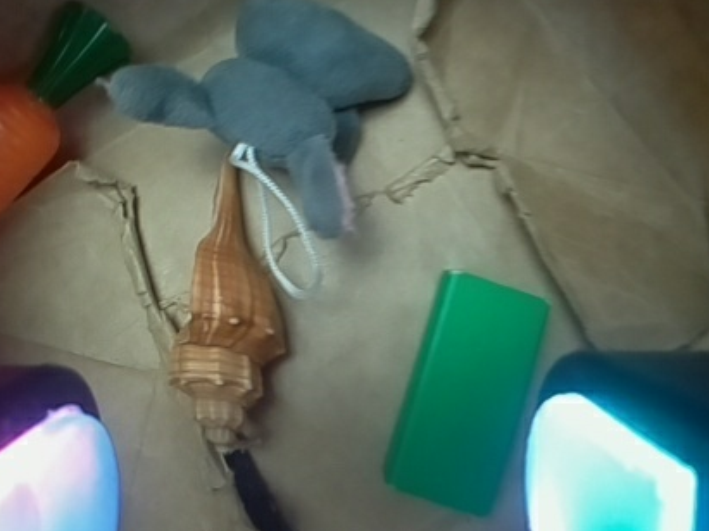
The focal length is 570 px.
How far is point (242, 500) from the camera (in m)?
0.15
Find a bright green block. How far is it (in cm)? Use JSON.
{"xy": [456, 430], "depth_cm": 15.1}
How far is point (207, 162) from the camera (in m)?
0.19
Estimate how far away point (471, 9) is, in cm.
18.5
